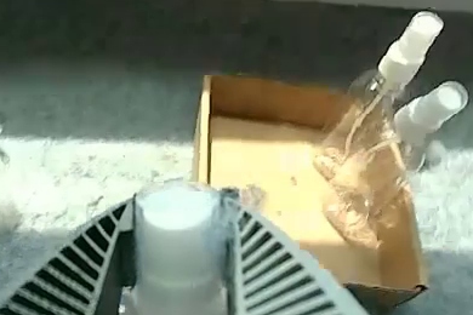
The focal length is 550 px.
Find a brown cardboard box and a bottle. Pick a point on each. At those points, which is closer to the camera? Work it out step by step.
Brown cardboard box: at (258, 126), depth ≈ 45.8 cm
Bottle: at (419, 120), depth ≈ 32.3 cm
Compare the depths: 32.3 < 45.8
Closer: bottle
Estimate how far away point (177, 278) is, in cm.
12.1
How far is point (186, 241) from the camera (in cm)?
11.8
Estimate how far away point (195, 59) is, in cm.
49.4
